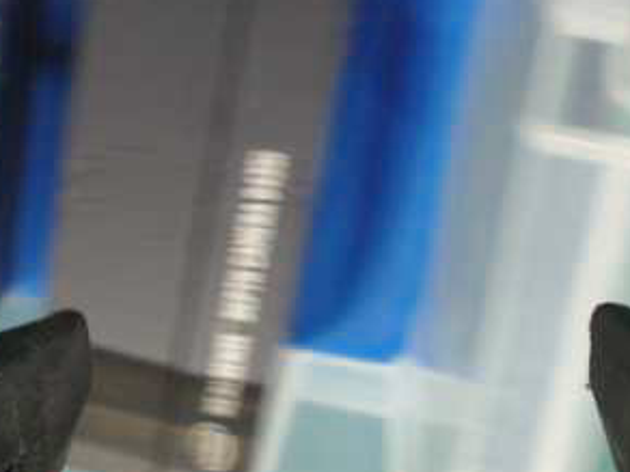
The spot at pixel (626,352) is how far from the camera? (Unit: cm)
About 14.6cm.
i need the depth for the spot at pixel (218,113)
(Unit: cm)
Roughly 28.7cm.
please estimate depth for the spot at pixel (382,240)
(Unit: cm)
38.7cm, roughly.
i need the depth for the spot at pixel (147,14)
(Unit: cm)
About 28.2cm.
So how far is the spot at pixel (382,240) from the spot at pixel (626,352)? (Unit: cm)
I'd say 24.2cm.
Of the spot at pixel (385,294) and the spot at pixel (225,39), which one is farther from the camera?
The spot at pixel (385,294) is the more distant one.
